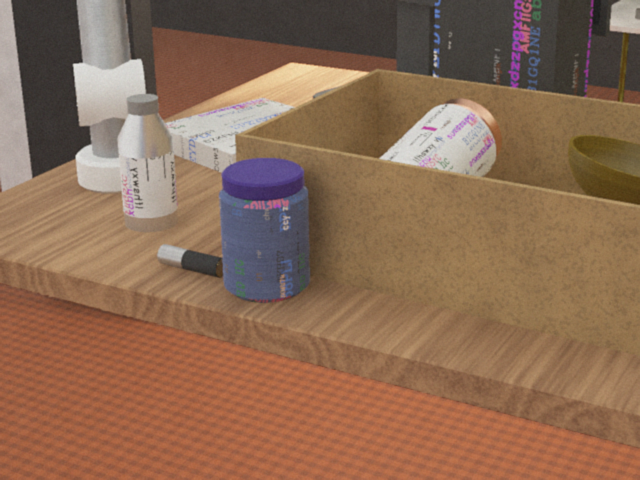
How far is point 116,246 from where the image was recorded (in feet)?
3.641

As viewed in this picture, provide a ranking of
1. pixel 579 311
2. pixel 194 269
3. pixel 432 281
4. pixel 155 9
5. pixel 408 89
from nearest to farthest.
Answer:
pixel 579 311
pixel 432 281
pixel 194 269
pixel 408 89
pixel 155 9

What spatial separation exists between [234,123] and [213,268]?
380mm

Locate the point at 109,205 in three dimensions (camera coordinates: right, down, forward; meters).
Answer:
(-0.219, -0.036, 1.210)

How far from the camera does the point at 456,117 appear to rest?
106.8 centimetres

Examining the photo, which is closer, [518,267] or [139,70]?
[518,267]

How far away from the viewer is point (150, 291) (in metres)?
1.016

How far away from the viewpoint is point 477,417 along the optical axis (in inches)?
85.29

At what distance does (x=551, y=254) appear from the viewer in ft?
2.969

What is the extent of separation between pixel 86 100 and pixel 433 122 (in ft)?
1.227

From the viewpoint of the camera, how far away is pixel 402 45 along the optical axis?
4.977 ft

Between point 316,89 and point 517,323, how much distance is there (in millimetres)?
738

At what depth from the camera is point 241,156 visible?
1.035m

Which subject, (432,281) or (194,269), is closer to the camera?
(432,281)

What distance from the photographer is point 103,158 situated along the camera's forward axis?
1.241 metres

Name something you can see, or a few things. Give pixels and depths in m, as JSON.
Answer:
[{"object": "jar", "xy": [264, 229], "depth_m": 0.959}, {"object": "battery", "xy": [191, 260], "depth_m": 1.042}]

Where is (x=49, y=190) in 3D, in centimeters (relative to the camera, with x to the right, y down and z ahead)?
(-29.2, -5.3, 125.4)

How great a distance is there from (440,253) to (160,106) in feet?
10.619
